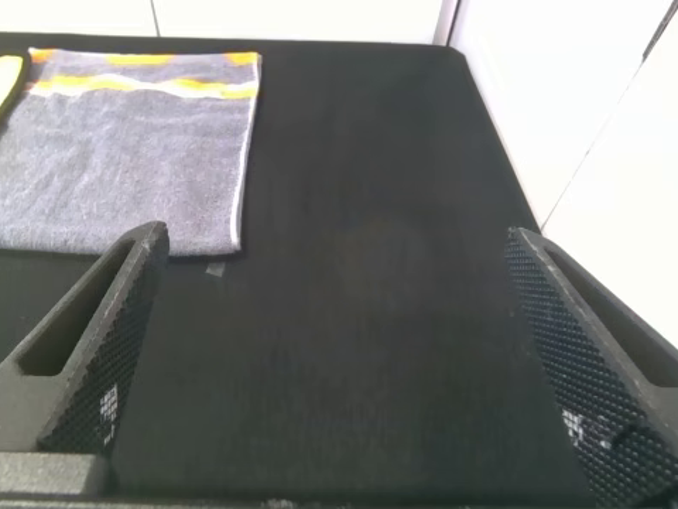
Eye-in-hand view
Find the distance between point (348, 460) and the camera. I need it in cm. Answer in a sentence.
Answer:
The camera sees point (348, 460) at a depth of 28.2 centimetres.
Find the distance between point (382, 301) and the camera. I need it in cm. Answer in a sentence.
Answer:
The camera sees point (382, 301) at a depth of 36.4 centimetres.
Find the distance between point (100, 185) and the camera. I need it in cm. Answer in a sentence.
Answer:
The camera sees point (100, 185) at a depth of 42.3 centimetres.
